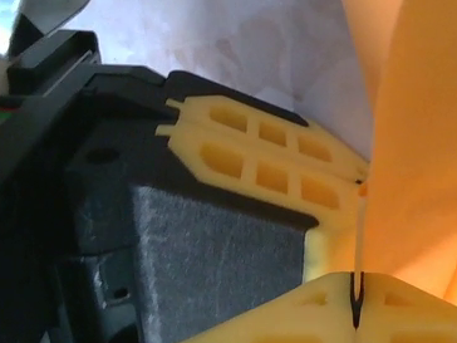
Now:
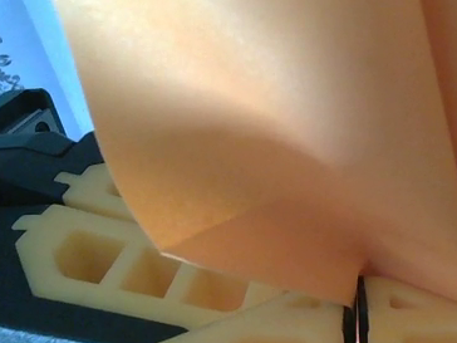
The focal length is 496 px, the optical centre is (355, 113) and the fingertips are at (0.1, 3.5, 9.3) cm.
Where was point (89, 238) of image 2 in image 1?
[218, 145]
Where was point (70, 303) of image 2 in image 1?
[227, 189]
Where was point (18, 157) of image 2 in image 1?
[128, 82]
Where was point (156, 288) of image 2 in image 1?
[279, 187]
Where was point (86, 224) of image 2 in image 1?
[213, 135]
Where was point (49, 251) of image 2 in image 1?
[195, 153]
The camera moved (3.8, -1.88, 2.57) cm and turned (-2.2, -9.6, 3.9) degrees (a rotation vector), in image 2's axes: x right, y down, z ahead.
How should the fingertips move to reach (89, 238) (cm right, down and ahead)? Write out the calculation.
In image 1: (218, 145)
Lens distortion: small
Without the rotation = (218, 145) rotated by (2.2, 9.6, -3.9) degrees = (306, 131)
Disparity in x = 306 - 89 = 217 px
Pixels from centre = 306 - 355 = -49 px
Depth = (focal length · move right - pixels from centre · move ahead) / disparity = (496 · 3.8 - (-49) · 2.57) / 217 = (1884.8 - (-125.93)) / 217 = 2010.73 / 217 = 9.3 cm
Right of the camera = (x - centre x) · depth / focal length = (89 - 355) · 9.3 / 496 = -5.0 cm
Down from the camera = (y - centre y) · depth / focal length = (238 - 113) · 9.3 / 496 = 2.3 cm
From the fingertips = (right, down, depth) - fingertips = (-5.0, 2.3, 9.3) - (0.1, 3.5, 9.3) = (-5.1, -1.2, 0.0) cm
If I closed now, would that point be between the fingertips? no
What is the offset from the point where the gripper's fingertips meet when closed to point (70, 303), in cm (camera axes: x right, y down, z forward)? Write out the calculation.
In image 1: (227, 189)
Lens distortion: small
Without the rotation = (227, 189) rotated by (2.2, 9.6, -3.9) degrees = (318, 173)
Disparity in x = 318 - 70 = 248 px
Pixels from centre = 318 - 355 = -37 px
Depth = (focal length · move right - pixels from centre · move ahead) / disparity = (496 · 3.8 - (-37) · 2.57) / 248 = (1884.8 - (-95.09)) / 248 = 1979.89 / 248 = 8.0 cm
Right of the camera = (x - centre x) · depth / focal length = (70 - 355) · 8.0 / 496 = -4.6 cm
Down from the camera = (y - centre y) · depth / focal length = (303 - 113) · 8.0 / 496 = 3.1 cm
From the fingertips = (right, down, depth) - fingertips = (-4.6, 3.1, 8.0) - (0.1, 3.5, 9.3) = (-4.7, -0.4, -1.3) cm
If I closed now, would that point be between the fingertips? maybe
